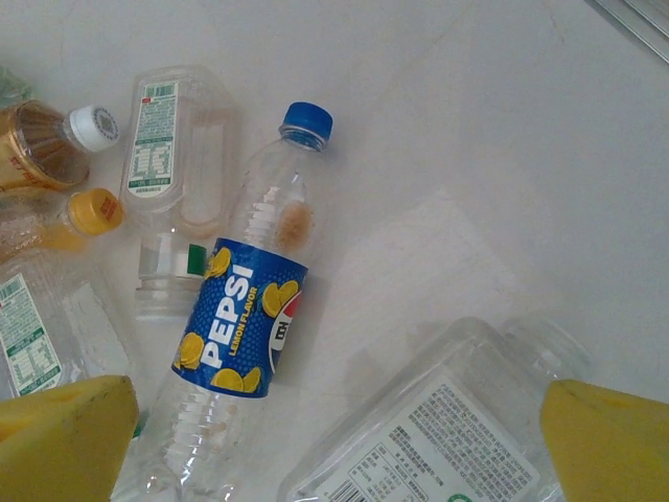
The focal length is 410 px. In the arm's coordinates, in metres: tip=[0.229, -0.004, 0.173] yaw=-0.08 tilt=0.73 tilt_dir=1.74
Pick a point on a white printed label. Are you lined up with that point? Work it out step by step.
White printed label: pixel (439, 429)
Where the gripper would land if lowered vertically: (394, 368)
Gap right in the picture ≈ 0.024 m
Gap up in the picture ≈ -0.024 m
Picture right, in the arm's axes = (cos(yaw), sin(yaw)) = (cos(-0.08), sin(-0.08)) = (0.997, -0.080)
Picture up, in the arm's axes = (-sin(yaw), cos(yaw)) = (0.080, 0.997)
Move = gap right · picture right + gap up · picture up = 0.024 · (0.997, -0.080) + (-0.024) · (0.080, 0.997) = (0.022, -0.026) m
New position = tip + move = (0.229, -0.004) + (0.022, -0.026) = (0.251, -0.030) m
Length of the move = √(0.022² + (-0.026)²) = 0.034 m
Lined up (within 0.02 m)? 0.034 ≥ 0.02, so no
